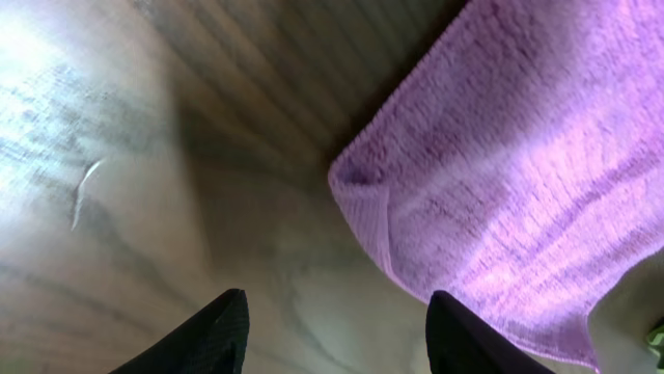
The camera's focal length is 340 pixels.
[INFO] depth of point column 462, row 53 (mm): 116
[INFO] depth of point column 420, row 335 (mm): 210
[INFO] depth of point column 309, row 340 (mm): 169
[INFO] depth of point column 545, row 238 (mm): 188
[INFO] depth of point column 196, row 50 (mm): 87
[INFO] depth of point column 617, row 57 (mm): 140
